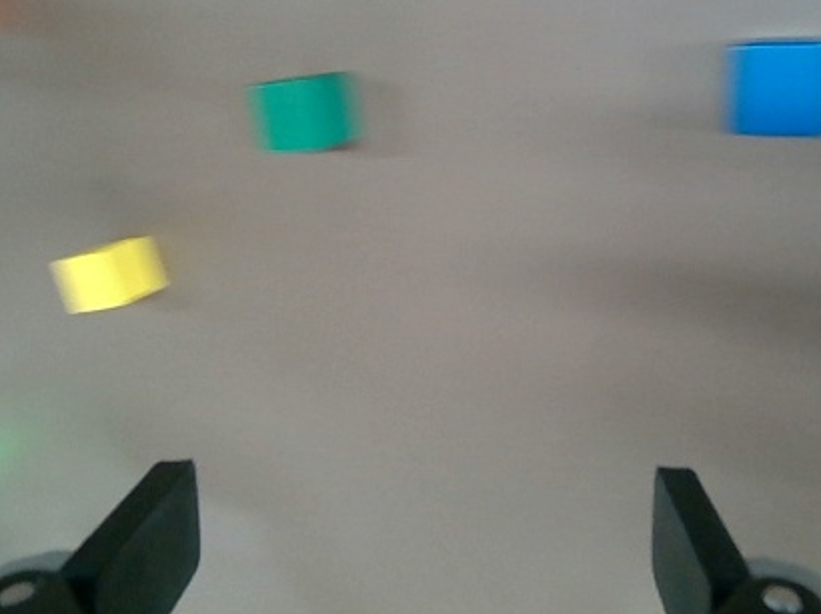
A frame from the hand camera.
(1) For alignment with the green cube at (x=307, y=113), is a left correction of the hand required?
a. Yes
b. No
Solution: a. Yes
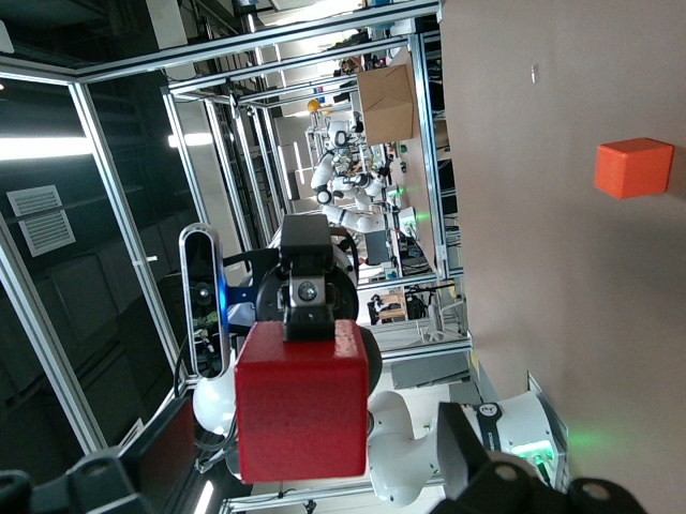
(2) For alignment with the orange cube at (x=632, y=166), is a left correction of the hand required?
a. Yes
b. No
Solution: b. No
